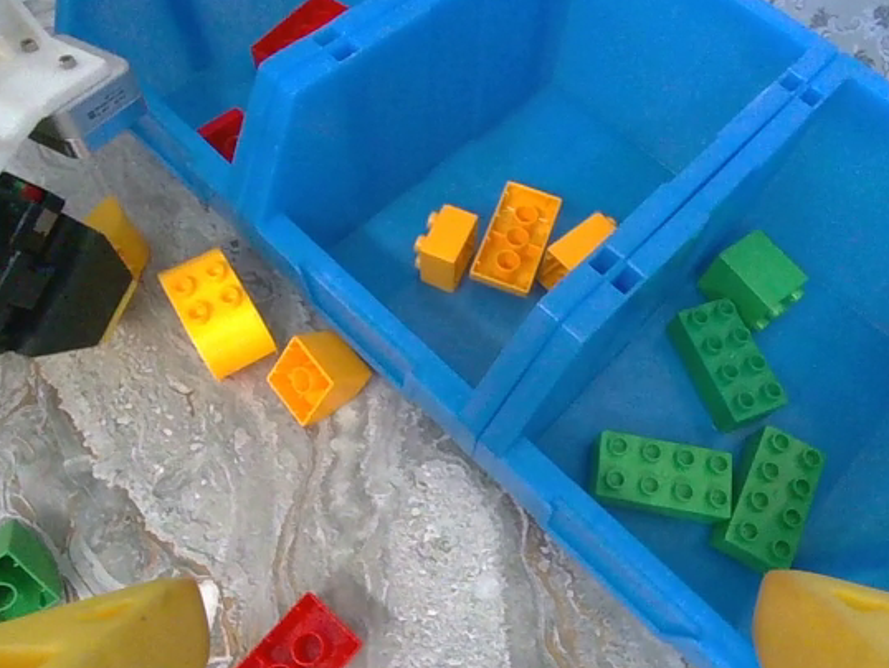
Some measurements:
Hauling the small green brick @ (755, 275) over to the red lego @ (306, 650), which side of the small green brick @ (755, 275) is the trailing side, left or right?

Right

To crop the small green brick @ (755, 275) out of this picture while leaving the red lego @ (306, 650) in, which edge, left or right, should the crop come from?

Right

